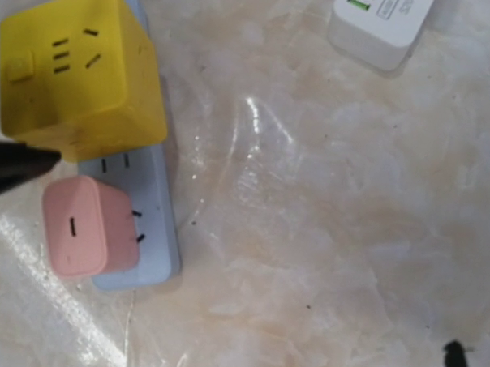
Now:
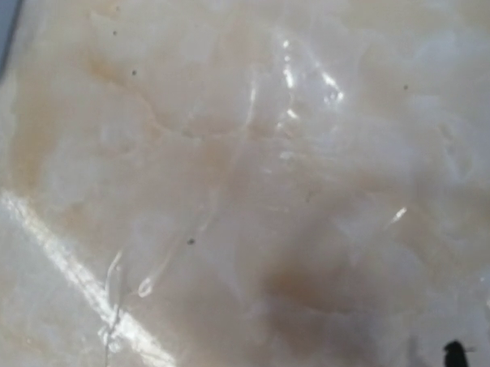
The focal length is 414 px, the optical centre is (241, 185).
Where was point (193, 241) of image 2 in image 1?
[195, 222]
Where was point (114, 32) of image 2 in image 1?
hidden
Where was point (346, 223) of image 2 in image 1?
[287, 214]
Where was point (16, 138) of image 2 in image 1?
hidden
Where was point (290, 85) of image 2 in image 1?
[257, 132]
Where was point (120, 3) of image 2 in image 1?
hidden
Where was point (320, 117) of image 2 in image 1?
[274, 152]
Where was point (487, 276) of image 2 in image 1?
[374, 250]
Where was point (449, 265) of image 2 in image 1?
[349, 242]
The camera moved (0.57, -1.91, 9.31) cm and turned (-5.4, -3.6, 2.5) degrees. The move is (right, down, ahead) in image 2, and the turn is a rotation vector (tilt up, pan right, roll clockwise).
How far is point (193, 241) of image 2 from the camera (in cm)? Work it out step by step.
In image 1: (195, 222)
Lens distortion: small
With the camera's turn undone = (195, 222) rotated by (5.4, 3.6, -2.5) degrees = (222, 184)
Disparity in y = 184 − 241 = -57 px
Pixels from centre = 184 − 185 = -1 px
Depth = (focal length × move down − pixels from centre × move ahead) / disparity = (414 × (-1.91) − (-1) × 9.31) / (-57) = (-790.74 − (-9.31)) / (-57) = -781.43 / (-57) = 13.7 cm
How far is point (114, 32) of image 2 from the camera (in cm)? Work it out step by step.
In image 1: hidden, so can't triangulate
Depth ≈ 15.0 cm
